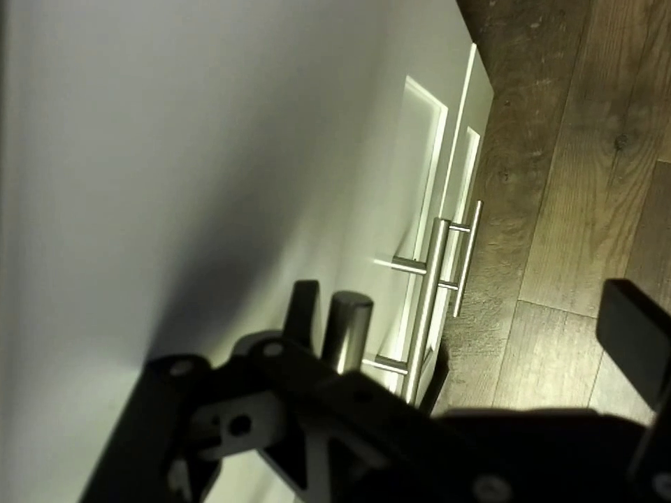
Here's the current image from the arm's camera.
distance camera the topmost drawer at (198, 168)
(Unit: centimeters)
11.9

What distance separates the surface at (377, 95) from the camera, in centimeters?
24.6

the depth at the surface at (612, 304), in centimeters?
14.9

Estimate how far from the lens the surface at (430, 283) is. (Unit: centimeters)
36.4

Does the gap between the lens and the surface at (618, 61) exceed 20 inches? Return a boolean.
True

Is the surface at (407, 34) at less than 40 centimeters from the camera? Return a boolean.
True

